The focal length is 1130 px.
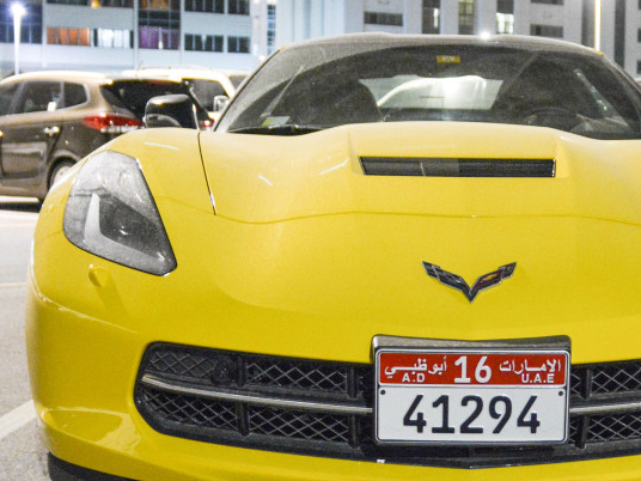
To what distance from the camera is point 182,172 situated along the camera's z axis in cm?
301

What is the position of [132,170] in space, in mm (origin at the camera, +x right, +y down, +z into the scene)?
(-487, -183, 3049)

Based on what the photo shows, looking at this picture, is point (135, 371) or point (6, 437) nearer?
point (135, 371)

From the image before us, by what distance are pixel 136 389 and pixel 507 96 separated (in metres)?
2.07

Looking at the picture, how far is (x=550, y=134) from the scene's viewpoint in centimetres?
324

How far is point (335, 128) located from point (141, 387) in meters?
1.20

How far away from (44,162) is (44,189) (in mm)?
335

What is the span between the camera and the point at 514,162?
9.55ft

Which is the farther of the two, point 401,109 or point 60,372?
point 401,109

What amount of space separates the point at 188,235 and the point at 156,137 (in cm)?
73

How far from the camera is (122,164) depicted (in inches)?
122

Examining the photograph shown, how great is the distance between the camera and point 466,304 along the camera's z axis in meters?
2.38

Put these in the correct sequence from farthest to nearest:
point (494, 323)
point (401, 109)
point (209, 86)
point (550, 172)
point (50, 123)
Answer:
1. point (50, 123)
2. point (209, 86)
3. point (401, 109)
4. point (550, 172)
5. point (494, 323)

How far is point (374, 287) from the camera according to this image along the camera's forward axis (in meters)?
2.43

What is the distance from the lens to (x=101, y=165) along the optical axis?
3120mm

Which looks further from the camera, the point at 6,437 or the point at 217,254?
the point at 6,437

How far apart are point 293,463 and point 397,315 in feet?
1.25

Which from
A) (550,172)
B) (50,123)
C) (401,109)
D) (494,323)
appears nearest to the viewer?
(494,323)

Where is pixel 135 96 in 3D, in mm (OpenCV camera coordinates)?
(-2294, -1811, 14651)

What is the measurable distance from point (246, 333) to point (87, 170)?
91 cm

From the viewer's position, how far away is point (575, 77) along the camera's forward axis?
4278 millimetres

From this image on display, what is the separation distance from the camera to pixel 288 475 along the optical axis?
2376 millimetres

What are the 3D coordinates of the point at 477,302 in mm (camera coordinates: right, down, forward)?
(334, 131, 2377)
